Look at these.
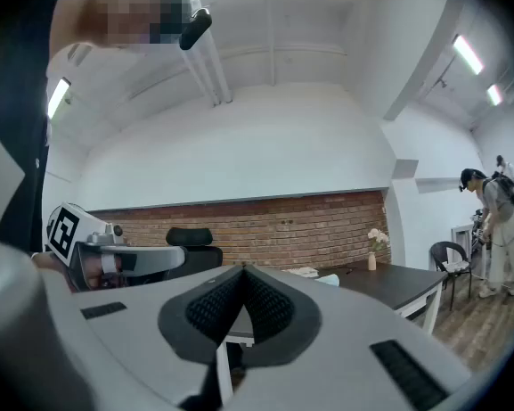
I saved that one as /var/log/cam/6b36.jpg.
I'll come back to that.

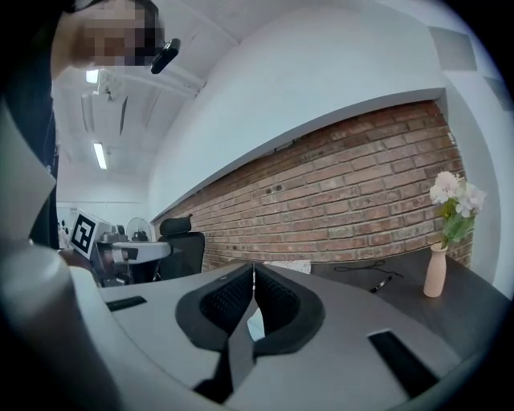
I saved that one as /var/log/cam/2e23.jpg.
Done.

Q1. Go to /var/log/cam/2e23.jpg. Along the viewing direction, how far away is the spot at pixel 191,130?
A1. About 3.9 ft.

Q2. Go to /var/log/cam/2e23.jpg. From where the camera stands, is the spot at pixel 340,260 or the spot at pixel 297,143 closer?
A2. The spot at pixel 340,260.

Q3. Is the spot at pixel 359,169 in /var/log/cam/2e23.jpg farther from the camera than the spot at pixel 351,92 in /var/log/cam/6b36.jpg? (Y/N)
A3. N.

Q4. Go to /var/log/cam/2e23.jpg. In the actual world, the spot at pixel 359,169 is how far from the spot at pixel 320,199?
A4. About 0.8 ft.

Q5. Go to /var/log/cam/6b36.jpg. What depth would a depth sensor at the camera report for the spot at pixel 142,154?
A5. About 4.8 ft.

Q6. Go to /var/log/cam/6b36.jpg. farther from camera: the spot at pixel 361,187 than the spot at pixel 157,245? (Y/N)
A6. N.

